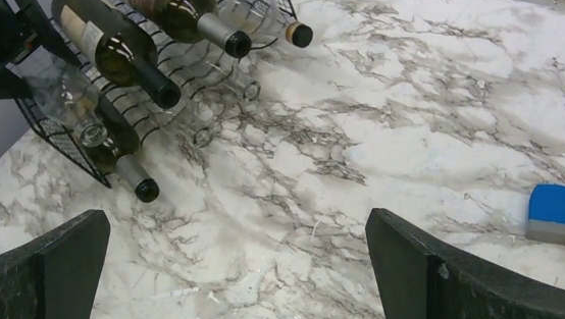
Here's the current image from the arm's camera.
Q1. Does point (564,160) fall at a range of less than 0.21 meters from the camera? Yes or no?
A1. No

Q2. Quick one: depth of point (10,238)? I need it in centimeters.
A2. 60.9 centimeters

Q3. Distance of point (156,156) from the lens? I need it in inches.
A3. 24.2 inches

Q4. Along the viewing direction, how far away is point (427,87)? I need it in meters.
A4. 0.553 meters

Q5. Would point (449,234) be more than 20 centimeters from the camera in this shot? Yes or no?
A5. Yes

